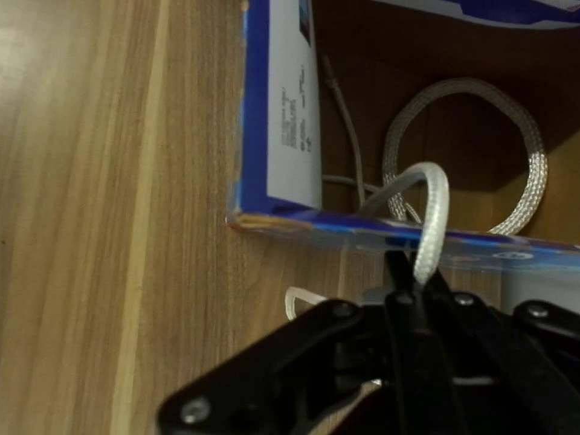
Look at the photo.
**I'd like to know the distance between point (254, 55) and the box at pixel (255, 145). A rough figure will do. Use a full sentence.**
The box at pixel (255, 145) lies at a distance from point (254, 55) of about 3 centimeters.

**How far off is the box at pixel (255, 145) from whoever took this picture? A rough figure will do. Use a full sentence.**
The z-distance from the camera to the box at pixel (255, 145) is 13 centimeters.

**So how much further back is point (491, 84) than point (287, 142), then? A rough figure will do. Use a full sentence.**
With point (287, 142) set to zero depth, point (491, 84) sits at 23 centimeters.

**how far between point (133, 286) and point (416, 275)
A rough figure will do. Use a full sentence.**
The distance from point (133, 286) to point (416, 275) is 26 centimeters.

**depth from camera for point (133, 286)
A rough figure will do. Use a full sentence.**
The depth of point (133, 286) is 34 centimeters.

**Depth estimate for point (254, 55), please. A rough figure will do. Use a full sentence.**
The distance between the lens and point (254, 55) is 13 centimeters.

**please estimate depth for point (416, 275)
A rough figure will do. Use a full sentence.**
Seen from the camera, point (416, 275) lies at a depth of 14 centimeters.

